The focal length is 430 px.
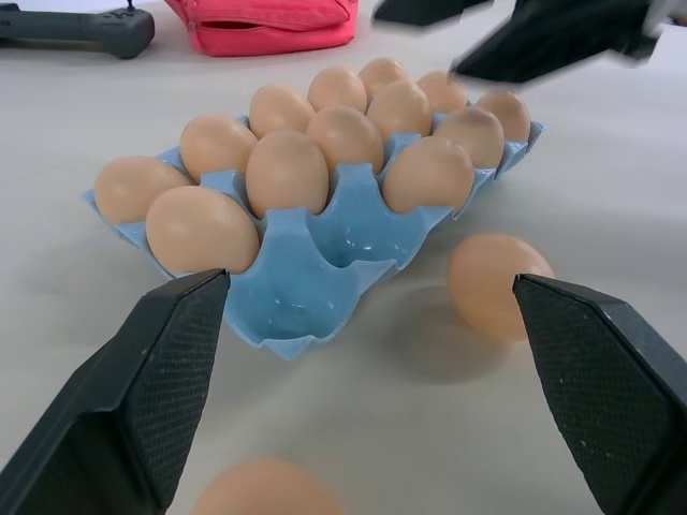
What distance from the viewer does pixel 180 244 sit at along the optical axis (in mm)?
153

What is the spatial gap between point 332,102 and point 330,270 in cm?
14.8

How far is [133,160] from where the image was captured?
0.18m

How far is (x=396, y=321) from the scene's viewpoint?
0.569 ft

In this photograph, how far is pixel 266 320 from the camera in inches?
6.16

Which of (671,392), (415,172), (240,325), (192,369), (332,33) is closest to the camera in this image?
(671,392)

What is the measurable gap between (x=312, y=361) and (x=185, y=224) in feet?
0.22

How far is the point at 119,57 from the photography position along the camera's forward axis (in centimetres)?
46.7

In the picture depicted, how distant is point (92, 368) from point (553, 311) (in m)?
0.08

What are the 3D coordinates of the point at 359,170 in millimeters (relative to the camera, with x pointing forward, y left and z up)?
(194, -8, 40)

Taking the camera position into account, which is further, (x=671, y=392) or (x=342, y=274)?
(x=342, y=274)

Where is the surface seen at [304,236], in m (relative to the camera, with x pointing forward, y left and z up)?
(0.161, 0.014, 0.008)

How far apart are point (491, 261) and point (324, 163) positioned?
84 mm

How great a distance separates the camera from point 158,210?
154 mm

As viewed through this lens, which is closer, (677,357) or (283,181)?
(677,357)

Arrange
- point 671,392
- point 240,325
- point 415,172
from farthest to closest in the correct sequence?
point 415,172 → point 240,325 → point 671,392

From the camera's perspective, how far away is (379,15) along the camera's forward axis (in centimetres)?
21.3

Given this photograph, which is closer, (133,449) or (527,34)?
(133,449)

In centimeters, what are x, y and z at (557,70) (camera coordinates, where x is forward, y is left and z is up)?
(16.2, -8.3, 7.3)

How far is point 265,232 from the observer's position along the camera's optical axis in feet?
0.54

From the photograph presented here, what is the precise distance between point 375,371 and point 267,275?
53 mm

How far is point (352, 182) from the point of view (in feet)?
0.61

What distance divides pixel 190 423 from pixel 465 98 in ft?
0.85
